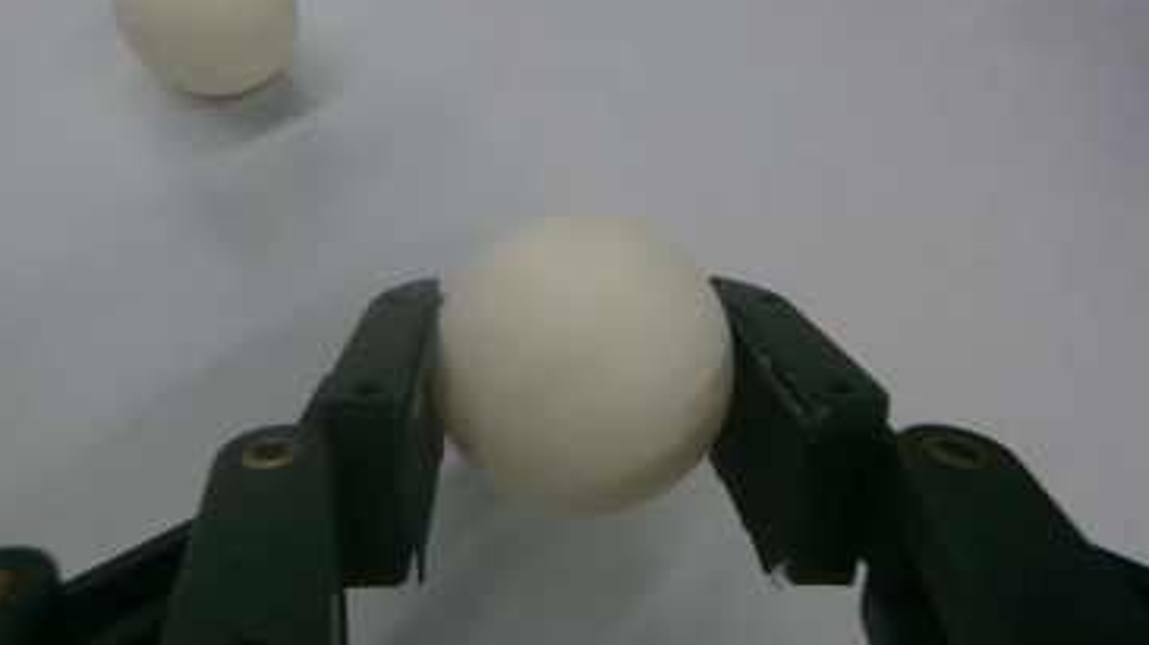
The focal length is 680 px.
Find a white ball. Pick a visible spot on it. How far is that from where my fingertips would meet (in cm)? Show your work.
Where the fingertips would meet: pixel (569, 331), depth ≈ 11.2 cm
White ball: pixel (583, 375), depth ≈ 6.7 cm
Ahead = object depth − fingertip depth = 6.7 − 11.2 = -4.5 cm
Right of the fingertips ≈ -0.3 cm
Down from the fingertips ≈ 0.2 cm
Distance = √(ahead² + right² + down²) = √((-4.5)² + (-0.3)² + 0.2²) = 4.5 cm
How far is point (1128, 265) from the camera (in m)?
0.189
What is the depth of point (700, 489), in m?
0.135
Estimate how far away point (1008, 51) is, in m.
0.237
